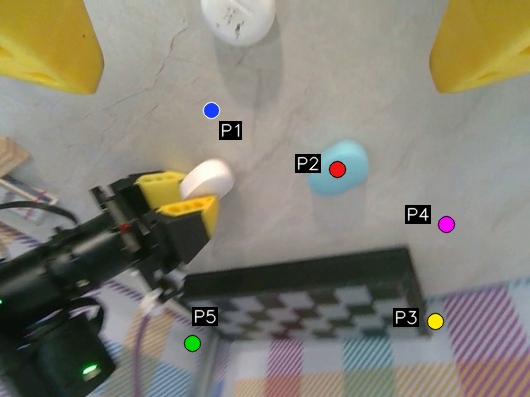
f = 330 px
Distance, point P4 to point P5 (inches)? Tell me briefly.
Straight-line distance, point P4 to point P5: 24.6 in.

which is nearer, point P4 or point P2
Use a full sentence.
In the depth comparison of point P4 and point P2, the closer one is point P2.

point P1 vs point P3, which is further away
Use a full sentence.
Between point P1 and point P3, the greater distance from the camera belongs to point P3.

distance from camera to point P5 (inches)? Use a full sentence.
The scene depth at point P5 is 29.5 in.

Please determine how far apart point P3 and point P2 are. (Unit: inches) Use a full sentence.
The actual distance between point P3 and point P2 is close to 13.5 in.

